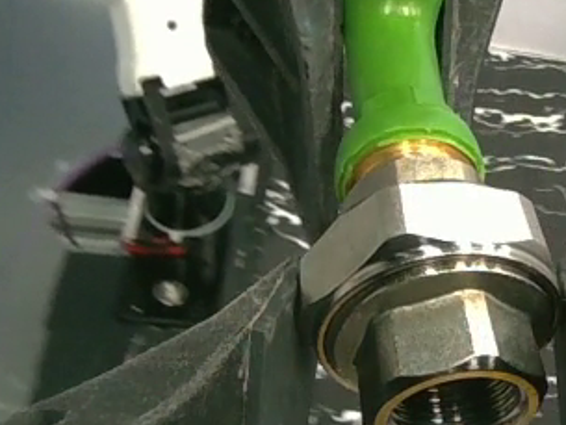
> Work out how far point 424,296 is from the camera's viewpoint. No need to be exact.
Looks like 11 cm.
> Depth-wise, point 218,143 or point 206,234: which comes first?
Point 218,143 sits closer.
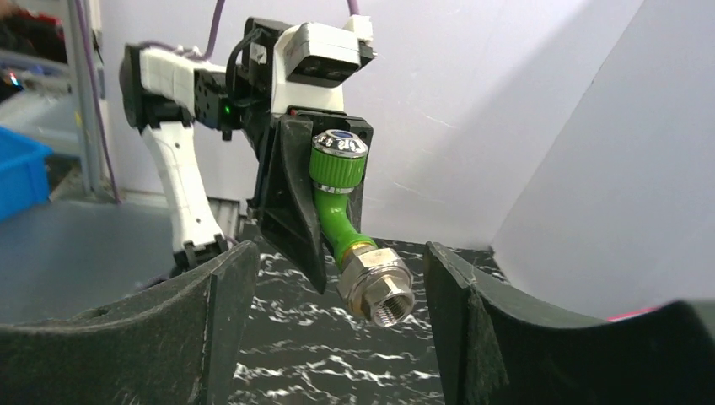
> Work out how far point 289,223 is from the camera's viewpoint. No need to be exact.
Looks like 27 cm.
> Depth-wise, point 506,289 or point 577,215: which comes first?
Point 506,289 sits closer.
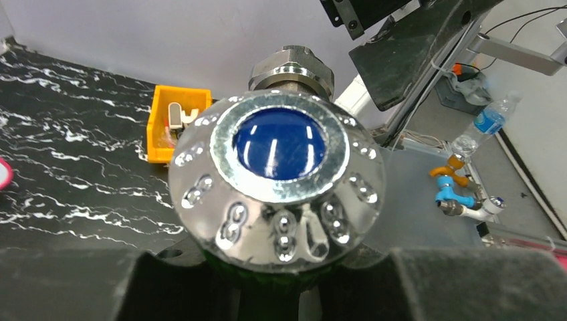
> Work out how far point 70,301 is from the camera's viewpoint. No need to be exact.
Looks like 3 cm.
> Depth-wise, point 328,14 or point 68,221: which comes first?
Point 328,14 sits closer.
